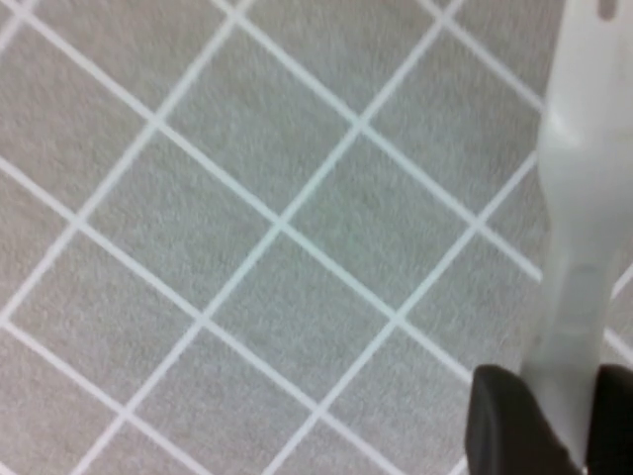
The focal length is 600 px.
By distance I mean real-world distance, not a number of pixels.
Query: So how far is pixel column 352, row 395 from pixel column 316, row 62?
Result: About 10.7cm
Query: Tell me how far into the scene pixel column 352, row 395 sits, measured from the camera.
Result: About 19.9cm
Query: Depth estimate for pixel column 235, row 266, please.
Result: About 19.1cm
